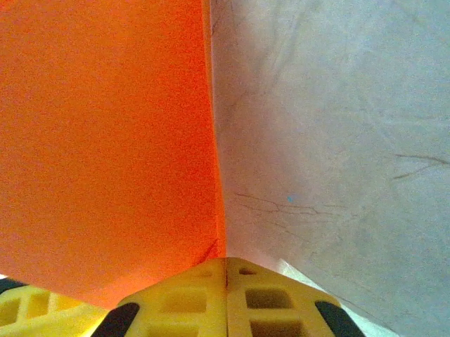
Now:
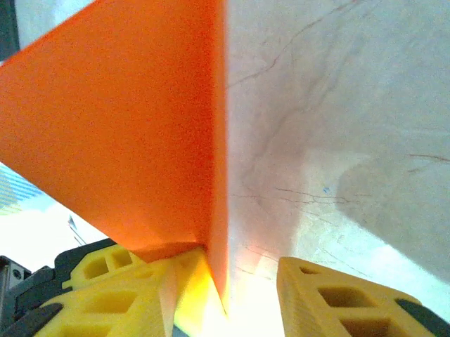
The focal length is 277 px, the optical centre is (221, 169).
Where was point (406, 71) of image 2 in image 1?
[387, 30]
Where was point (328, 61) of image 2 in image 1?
[278, 22]
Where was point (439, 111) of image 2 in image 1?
[438, 90]
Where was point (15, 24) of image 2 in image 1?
out of view
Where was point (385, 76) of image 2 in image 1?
[358, 40]
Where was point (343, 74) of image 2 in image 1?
[300, 40]
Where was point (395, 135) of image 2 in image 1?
[375, 126]
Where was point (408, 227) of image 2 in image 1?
[394, 250]
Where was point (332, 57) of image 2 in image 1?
[283, 17]
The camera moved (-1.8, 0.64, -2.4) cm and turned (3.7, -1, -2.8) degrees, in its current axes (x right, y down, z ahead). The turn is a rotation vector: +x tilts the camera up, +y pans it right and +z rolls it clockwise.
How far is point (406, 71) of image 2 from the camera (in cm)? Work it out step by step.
Match in image 1: (387, 30)
Lens distortion: small
Without the rotation = (387, 30) rotated by (-3.7, 1, 2.8) degrees = (395, 58)
Shift in y = 58 - 71 = -13 px
Pixels from centre = 58 - 169 = -111 px
Depth = (focal length * move down - pixels from centre * move ahead) / shift = (277 * 0.64 - (-111) * (-2.4)) / (-13) = (177.28 - 266.4) / (-13) = -89.12 / (-13) = 6.9 cm
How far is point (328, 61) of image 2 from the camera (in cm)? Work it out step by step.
Match in image 1: (278, 22)
Lens distortion: small
Without the rotation = (278, 22) rotated by (-3.7, 1, 2.8) degrees = (288, 47)
Shift in x = 288 - 328 = -40 px
Pixels from centre = 288 - 221 = 67 px
Depth = (focal length * move right - pixels from centre * move ahead) / shift = (277 * (-1.8) - 67 * (-2.4)) / (-40) = (-498.6 - (-160.8)) / (-40) = -337.8 / (-40) = 8.4 cm
